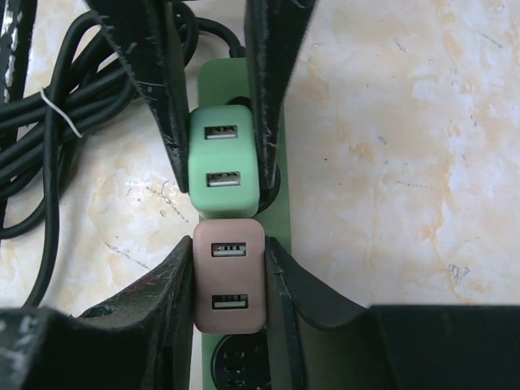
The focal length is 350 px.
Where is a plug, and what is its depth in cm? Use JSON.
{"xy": [227, 239], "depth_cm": 12.2}
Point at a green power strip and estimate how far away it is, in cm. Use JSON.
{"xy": [222, 77], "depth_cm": 18.4}
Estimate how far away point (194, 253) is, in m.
0.123
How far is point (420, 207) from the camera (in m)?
0.205
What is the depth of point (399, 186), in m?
0.206
